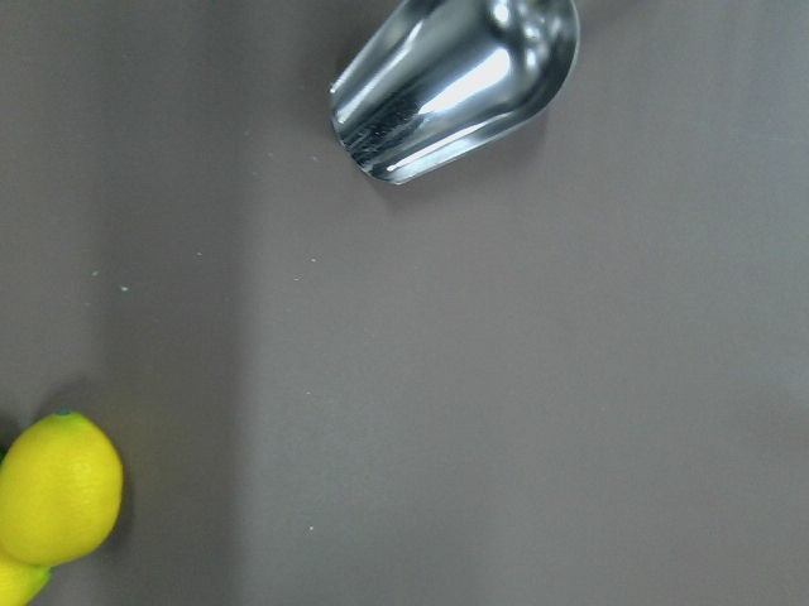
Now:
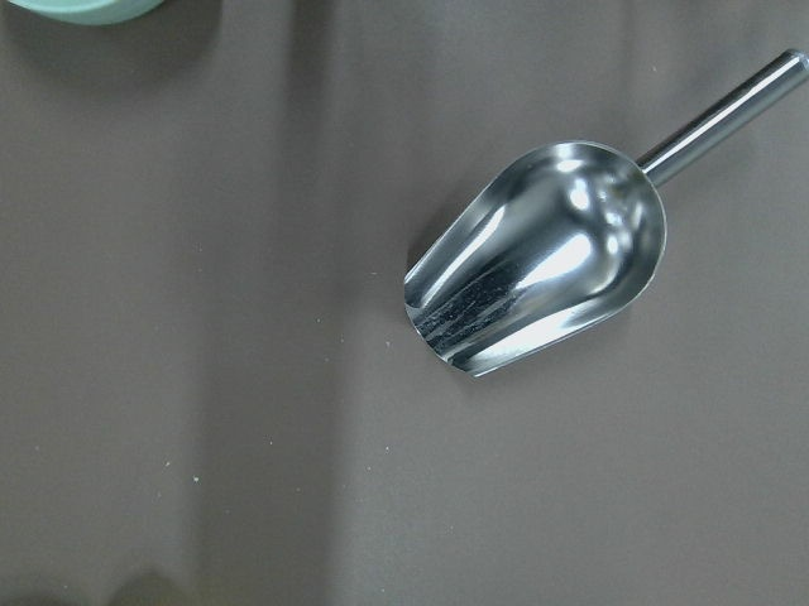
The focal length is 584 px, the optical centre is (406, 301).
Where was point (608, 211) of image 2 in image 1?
[527, 25]
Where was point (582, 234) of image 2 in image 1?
[502, 48]
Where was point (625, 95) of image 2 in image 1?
out of view
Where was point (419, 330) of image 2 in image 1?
[345, 144]
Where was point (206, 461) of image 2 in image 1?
[133, 271]
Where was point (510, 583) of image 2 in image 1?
[424, 386]
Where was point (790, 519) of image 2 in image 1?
[673, 330]
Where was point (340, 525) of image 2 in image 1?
[267, 333]
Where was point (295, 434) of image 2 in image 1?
[221, 246]
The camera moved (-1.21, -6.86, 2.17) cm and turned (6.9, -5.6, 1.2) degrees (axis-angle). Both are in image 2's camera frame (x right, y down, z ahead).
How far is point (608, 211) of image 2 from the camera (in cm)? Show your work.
In image 1: (527, 25)
Lens distortion: small
Corrected for the turn = (527, 25) rotated by (-6.9, 5.6, -1.2) degrees = (576, 98)
Shift in y = 98 - 211 = -113 px
Pixels from centre = 98 - 301 = -203 px
Depth = (focal length * move down - pixels from centre * move ahead) / shift = (584 * (-6.86) - (-203) * 2.17) / (-113) = (-4006.24 - (-440.51)) / (-113) = -3565.73 / (-113) = 31.6 cm
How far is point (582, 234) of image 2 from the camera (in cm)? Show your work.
In image 1: (502, 48)
Lens distortion: small
Corrected for the turn = (502, 48) rotated by (-6.9, 5.6, -1.2) degrees = (552, 121)
Shift in y = 121 - 234 = -113 px
Pixels from centre = 121 - 301 = -180 px
Depth = (focal length * move down - pixels from centre * move ahead) / shift = (584 * (-6.86) - (-180) * 2.17) / (-113) = (-4006.24 - (-390.6)) / (-113) = -3615.64 / (-113) = 32.0 cm
